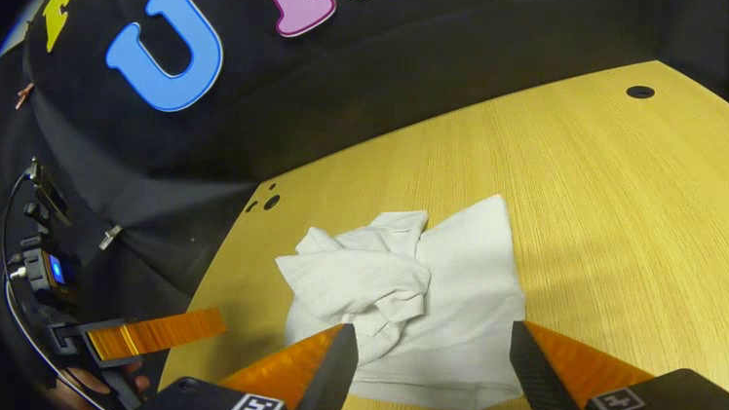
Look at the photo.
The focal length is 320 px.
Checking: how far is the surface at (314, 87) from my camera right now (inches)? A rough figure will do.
Maybe 24 inches.
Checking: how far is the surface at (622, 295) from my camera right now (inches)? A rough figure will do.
Maybe 8 inches.
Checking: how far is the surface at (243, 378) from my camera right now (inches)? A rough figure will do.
Maybe 4 inches.
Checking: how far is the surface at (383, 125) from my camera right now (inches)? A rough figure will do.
Maybe 27 inches.
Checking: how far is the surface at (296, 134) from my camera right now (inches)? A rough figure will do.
Maybe 29 inches.
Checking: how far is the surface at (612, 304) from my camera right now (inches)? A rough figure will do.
Maybe 8 inches.
